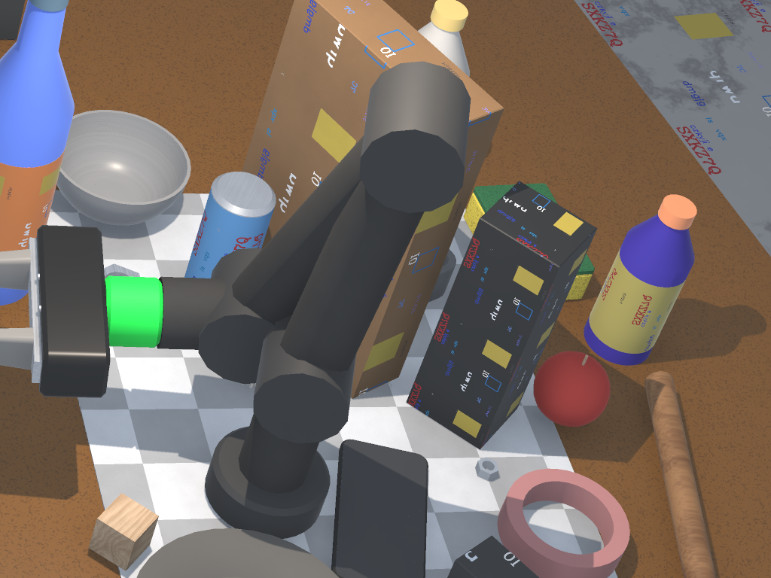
Question: Measure the straight-line distance from the bottle seen at <643, 284> to the bowl seen at <121, 167>.
Answer: approx 0.46 m

Question: How far back from the lens is the bowl seen at <121, 167>?
Answer: Close to 2.12 m.

Question: 3 m — is the bottle seen at <643, 284> closer than that to the camera?
Answer: Yes

Question: Range to the nut seen at <487, 465>?
Answer: Approximately 1.98 m.

Question: Which sits closer to the camera, point <241, 381> or point <93, 103>, in this frame?
Answer: The nearer one is point <241, 381>.

Question: Tell me how far into the scene point <209, 226> sits, measured from the camera.
Answer: 1.95 m.

